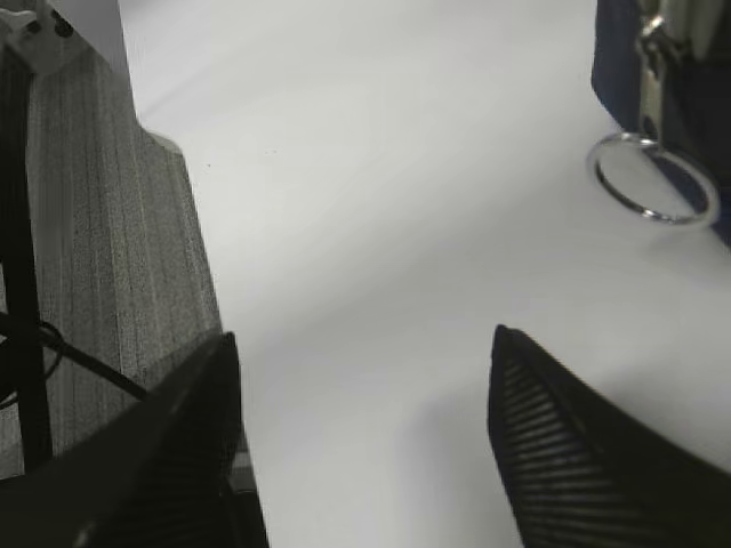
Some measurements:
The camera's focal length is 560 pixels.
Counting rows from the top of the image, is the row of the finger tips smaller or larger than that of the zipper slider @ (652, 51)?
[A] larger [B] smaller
A

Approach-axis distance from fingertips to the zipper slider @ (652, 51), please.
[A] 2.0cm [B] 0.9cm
A

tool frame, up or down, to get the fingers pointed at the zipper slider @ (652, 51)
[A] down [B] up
B

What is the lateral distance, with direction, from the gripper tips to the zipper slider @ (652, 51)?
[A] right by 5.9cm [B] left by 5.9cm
A

